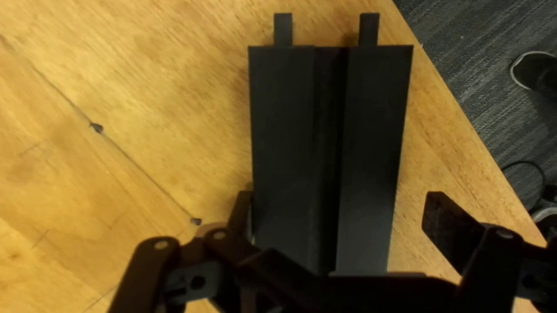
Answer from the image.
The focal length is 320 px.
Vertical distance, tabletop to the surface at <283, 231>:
1.1 inches
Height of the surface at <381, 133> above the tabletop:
1.0 inches
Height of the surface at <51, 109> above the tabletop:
0.0 inches
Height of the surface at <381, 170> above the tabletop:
1.0 inches
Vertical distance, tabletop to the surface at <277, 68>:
1.1 inches
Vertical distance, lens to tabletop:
6.2 inches
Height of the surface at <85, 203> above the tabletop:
0.0 inches
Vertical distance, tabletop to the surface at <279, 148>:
1.0 inches
